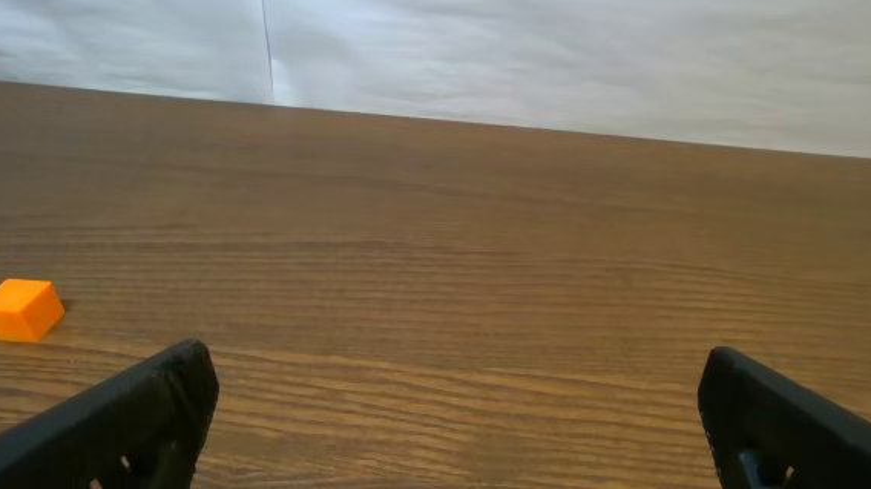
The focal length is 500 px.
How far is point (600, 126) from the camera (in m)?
0.635
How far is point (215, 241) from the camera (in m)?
0.398
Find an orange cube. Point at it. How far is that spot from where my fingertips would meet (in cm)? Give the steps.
Where the fingertips would meet: at (457, 372), depth: about 9.9 cm
Orange cube: at (17, 310), depth: about 28.6 cm
Ahead = object depth - fingertip depth = 28.6 - 9.9 = 18.7 cm
Right of the fingertips: about -25.2 cm
Down from the fingertips: about 2.2 cm
Distance = sqrt(ahead^2 + right^2 + down^2) = sqrt(18.7^2 + (-25.2)^2 + 2.2^2) = 31.5 cm
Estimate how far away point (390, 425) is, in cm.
27.5
